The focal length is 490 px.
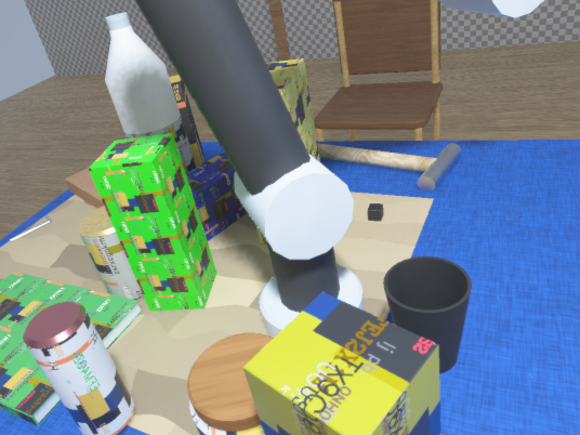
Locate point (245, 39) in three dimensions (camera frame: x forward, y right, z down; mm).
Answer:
(358, -34, -133)

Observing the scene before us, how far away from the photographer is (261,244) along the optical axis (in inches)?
26.83

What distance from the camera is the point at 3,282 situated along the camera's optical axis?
680 millimetres

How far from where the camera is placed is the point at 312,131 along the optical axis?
73.0 cm

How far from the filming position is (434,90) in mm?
1947

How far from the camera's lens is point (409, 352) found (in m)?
0.251

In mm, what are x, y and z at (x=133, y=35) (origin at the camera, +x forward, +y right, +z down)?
(653, -216, -251)

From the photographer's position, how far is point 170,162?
522 millimetres

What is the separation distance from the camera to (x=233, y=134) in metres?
0.388

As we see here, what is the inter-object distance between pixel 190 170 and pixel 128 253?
23.6cm

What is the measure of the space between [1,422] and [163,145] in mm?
332

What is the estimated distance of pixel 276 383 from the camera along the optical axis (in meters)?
0.248
